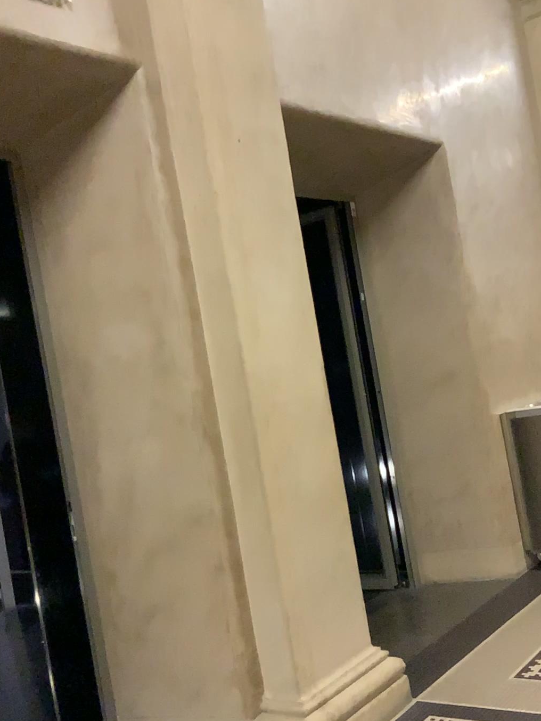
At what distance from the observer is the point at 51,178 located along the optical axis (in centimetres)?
346

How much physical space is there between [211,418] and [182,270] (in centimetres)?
58

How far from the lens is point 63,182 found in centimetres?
344

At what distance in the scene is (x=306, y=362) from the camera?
3555mm

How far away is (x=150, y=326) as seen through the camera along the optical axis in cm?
333

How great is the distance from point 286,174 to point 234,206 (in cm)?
38

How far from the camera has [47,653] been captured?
3.68 metres

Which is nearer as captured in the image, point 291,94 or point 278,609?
point 278,609

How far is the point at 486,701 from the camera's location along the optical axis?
3369 millimetres

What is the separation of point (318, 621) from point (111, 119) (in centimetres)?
215

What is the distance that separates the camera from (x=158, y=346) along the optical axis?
131 inches

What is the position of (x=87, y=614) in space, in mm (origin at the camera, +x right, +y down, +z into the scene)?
(-756, 1046, 3508)

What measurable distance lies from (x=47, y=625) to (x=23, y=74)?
2.26 metres

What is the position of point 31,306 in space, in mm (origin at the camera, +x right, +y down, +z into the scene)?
(-998, -225, 3573)

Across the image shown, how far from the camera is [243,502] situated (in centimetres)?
324

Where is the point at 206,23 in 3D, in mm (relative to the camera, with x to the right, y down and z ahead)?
(-251, -1334, 3393)

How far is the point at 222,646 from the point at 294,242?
1660 millimetres

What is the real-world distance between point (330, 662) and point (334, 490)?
2.27ft

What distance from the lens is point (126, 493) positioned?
3407mm
